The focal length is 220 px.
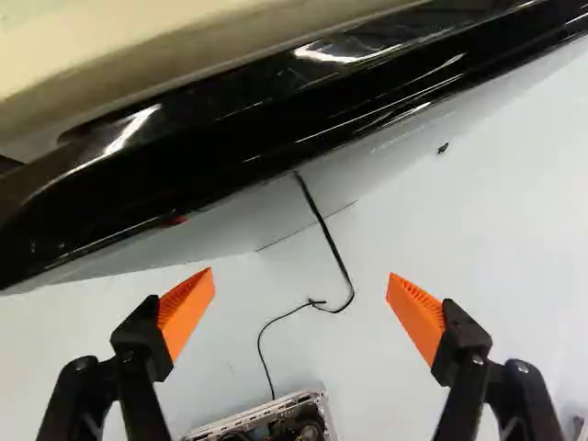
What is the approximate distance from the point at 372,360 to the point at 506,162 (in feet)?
3.542

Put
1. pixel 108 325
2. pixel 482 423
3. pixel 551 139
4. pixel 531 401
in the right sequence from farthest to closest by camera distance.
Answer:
pixel 551 139 > pixel 482 423 > pixel 108 325 > pixel 531 401

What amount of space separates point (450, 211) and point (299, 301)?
765mm

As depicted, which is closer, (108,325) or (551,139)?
(108,325)

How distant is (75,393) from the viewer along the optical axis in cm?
8.5

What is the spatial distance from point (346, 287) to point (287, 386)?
1.450 ft

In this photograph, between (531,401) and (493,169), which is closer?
(531,401)

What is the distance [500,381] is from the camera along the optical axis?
104 millimetres

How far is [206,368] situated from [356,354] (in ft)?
1.886

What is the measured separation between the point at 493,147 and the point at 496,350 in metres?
0.905

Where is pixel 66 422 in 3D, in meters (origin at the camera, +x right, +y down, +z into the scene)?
(-0.087, 0.069, 0.074)

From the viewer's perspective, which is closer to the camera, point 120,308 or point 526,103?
point 120,308

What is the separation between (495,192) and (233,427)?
55.84 inches

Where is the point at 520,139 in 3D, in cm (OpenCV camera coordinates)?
(102.6, -44.4, 101.7)

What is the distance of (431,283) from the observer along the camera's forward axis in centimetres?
93.2

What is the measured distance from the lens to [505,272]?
96.0 cm

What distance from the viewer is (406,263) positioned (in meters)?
0.930

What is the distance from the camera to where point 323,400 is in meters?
0.776

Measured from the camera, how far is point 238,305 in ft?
2.742

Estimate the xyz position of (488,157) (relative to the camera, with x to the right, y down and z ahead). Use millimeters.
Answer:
(847, -346, 998)

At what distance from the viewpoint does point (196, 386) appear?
80.3 centimetres

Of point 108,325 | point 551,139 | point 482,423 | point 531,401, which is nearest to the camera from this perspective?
point 531,401

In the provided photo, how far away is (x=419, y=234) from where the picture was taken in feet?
3.102
